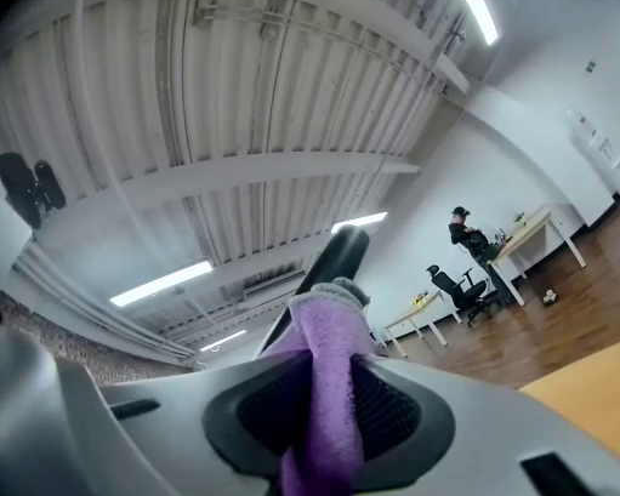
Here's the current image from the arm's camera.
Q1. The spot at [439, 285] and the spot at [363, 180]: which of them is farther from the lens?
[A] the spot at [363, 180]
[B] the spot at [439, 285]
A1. [A]

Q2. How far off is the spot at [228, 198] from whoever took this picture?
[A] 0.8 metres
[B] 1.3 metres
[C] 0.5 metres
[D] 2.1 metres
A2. [D]

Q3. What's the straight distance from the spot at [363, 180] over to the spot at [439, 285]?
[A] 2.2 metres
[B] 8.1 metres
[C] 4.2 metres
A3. [A]

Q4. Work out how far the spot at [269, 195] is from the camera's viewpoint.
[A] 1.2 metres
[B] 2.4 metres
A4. [B]

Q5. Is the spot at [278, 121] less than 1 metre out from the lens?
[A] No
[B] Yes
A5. [A]

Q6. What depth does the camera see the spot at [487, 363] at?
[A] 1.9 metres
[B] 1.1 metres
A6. [B]

